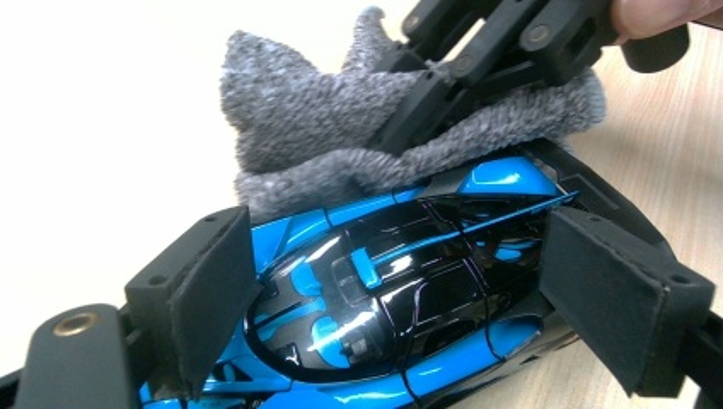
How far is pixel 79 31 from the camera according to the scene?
226 mm

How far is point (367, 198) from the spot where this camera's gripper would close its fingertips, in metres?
0.017

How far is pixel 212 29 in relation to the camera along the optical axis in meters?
0.240

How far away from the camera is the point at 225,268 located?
0.246 feet

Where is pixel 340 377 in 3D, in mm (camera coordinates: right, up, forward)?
(-5, -41, 88)

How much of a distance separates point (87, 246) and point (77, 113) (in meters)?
0.085

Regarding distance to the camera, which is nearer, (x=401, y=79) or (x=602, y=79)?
(x=401, y=79)

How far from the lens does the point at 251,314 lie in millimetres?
91

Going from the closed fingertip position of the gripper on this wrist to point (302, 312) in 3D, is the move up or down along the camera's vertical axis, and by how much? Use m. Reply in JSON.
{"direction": "down", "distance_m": 0.020}

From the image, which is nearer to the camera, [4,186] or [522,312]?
[522,312]

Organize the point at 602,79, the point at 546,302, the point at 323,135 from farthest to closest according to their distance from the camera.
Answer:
1. the point at 602,79
2. the point at 323,135
3. the point at 546,302

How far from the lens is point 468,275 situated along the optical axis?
0.326 ft

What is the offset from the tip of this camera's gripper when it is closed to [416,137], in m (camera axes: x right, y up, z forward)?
(0.009, 0.031, 0.014)

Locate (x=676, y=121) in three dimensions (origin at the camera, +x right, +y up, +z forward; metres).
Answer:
(0.184, 0.049, 0.214)

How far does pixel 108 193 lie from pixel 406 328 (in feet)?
0.427

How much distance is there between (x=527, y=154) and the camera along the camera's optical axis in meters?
0.132

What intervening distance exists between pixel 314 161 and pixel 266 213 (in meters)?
0.024

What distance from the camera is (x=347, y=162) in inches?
4.96

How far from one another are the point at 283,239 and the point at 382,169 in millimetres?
40

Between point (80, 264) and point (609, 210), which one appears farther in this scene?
point (80, 264)

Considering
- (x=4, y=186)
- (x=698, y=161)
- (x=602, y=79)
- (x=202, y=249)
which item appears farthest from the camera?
(x=602, y=79)

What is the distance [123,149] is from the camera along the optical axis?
0.164m

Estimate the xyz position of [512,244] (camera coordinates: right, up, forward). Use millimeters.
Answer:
(43, -11, 105)

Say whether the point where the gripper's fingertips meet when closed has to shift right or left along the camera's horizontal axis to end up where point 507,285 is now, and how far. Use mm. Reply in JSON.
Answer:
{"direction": "right", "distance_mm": 30}

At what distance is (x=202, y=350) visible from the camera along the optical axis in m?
0.065

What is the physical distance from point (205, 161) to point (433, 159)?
10.1 cm

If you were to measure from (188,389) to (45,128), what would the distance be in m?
0.170
